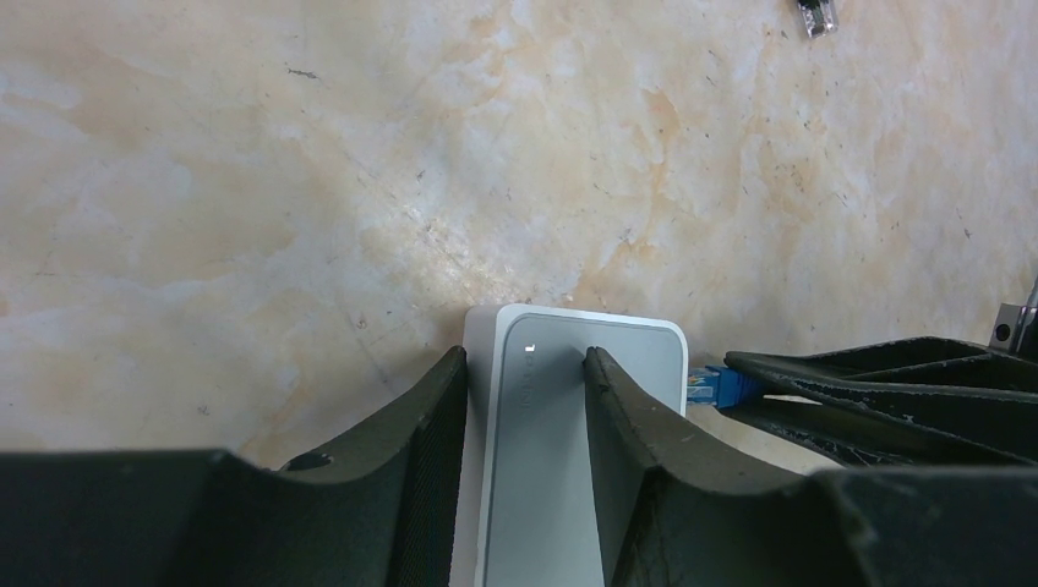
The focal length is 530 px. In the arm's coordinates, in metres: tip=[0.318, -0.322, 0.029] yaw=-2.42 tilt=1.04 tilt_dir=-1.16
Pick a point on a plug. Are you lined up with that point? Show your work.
Plug: pixel (716, 385)
Where the gripper would land if it went straight down: (527, 362)
Gap right in the picture ≈ 0.075 m
Gap up in the picture ≈ -0.010 m
Picture right, in the arm's axes = (cos(yaw), sin(yaw)) = (cos(-2.42), sin(-2.42)) = (-0.751, -0.661)
Picture up, in the arm's axes = (-sin(yaw), cos(yaw)) = (0.661, -0.751)
Move = gap right × picture right + gap up × picture up = 0.075 × (-0.751, -0.661) + (-0.010) × (0.661, -0.751) = (-0.063, -0.042) m
Target = tip + move = (0.318, -0.322) + (-0.063, -0.042) = (0.255, -0.364) m
Distance to move = √((-0.063)² + (-0.042)²) = 0.076 m
Lined up (within 0.02 m)? 0.076 ≥ 0.02, so no
